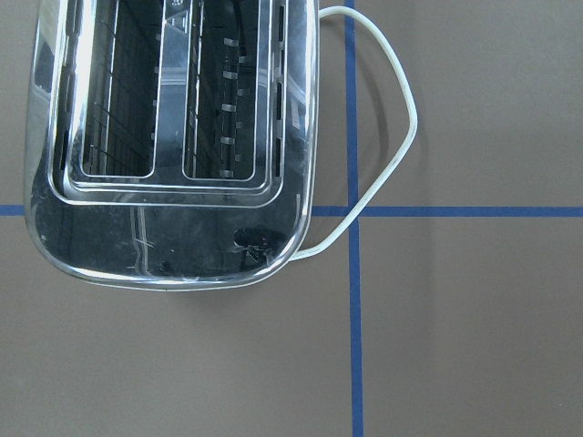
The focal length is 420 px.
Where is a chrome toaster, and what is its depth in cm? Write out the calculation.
Position in the image: (173, 137)
Edges: (25, 145), (315, 145)
Span in the image = 315 - 25 = 290 px
Physical span ≈ 15.3 cm
Depth = focal length × physical span / span in the image = 420 × 15.3 / 290 = 22.2 cm
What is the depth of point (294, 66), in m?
0.229
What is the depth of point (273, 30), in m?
0.232
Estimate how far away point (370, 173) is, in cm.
41.1
